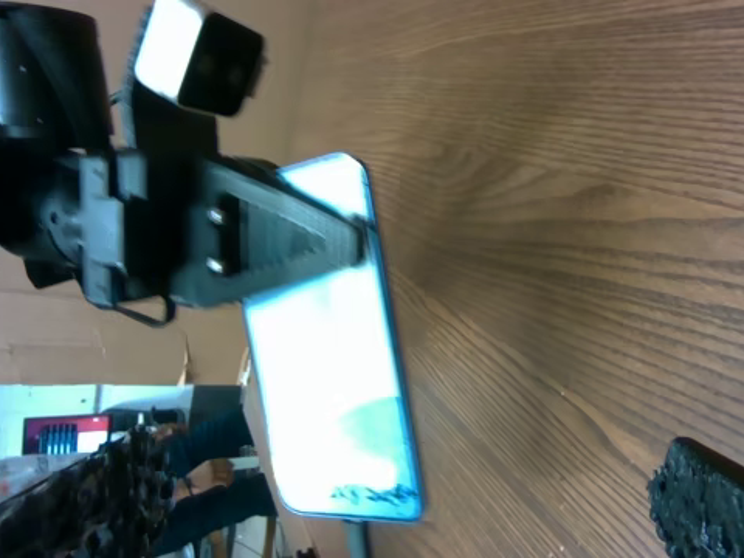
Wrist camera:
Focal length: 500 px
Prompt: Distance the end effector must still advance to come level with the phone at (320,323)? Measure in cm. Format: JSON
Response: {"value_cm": 11.6}

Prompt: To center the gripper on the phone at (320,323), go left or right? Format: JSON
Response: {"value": "left"}

